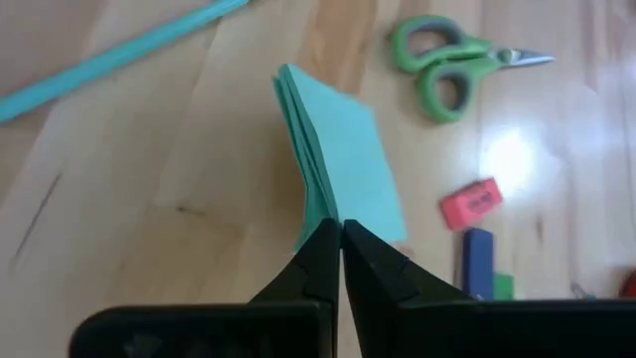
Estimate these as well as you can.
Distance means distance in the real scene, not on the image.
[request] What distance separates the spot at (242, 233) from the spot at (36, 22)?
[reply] 12.2 cm
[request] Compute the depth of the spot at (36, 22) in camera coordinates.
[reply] 13.2 cm
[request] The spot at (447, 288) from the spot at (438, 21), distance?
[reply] 21.9 cm
